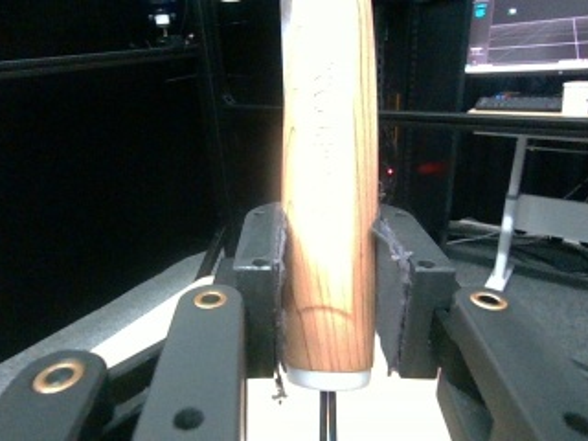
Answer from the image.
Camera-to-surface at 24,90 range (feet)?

That's 3 feet.

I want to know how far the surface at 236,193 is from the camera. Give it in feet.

Maybe 5 feet.

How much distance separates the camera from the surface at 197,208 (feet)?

Close to 6 feet.

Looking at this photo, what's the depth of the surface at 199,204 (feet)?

Estimated at 6 feet.

